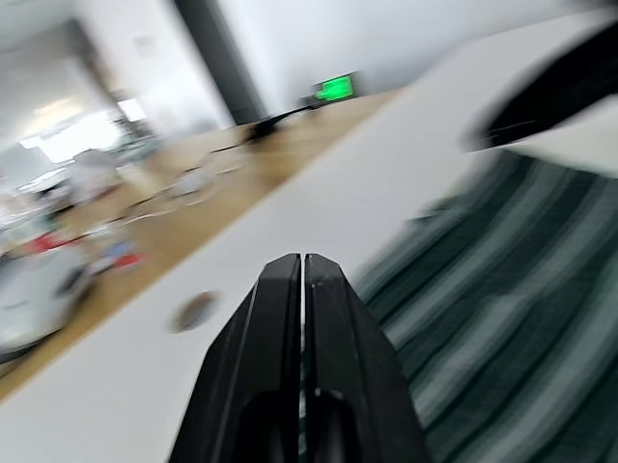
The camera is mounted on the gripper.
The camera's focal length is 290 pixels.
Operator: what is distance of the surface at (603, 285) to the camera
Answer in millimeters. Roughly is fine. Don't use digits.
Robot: One hundred sixty-two millimetres.
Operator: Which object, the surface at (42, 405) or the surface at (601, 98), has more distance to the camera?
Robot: The surface at (42, 405).
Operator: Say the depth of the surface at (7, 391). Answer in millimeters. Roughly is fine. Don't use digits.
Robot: Three hundred thirty-eight millimetres.
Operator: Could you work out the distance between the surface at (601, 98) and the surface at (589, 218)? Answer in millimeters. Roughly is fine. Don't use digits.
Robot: Eighty-eight millimetres.
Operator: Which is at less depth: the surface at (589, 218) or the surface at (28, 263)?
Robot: The surface at (589, 218).
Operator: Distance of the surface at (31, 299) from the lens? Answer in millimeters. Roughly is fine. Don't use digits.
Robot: Three hundred sixty-six millimetres.
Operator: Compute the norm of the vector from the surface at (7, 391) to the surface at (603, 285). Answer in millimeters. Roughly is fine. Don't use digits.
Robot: Five hundred seventy-three millimetres.
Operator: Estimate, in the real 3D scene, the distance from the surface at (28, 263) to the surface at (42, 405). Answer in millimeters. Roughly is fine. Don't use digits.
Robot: Two hundred thirteen millimetres.
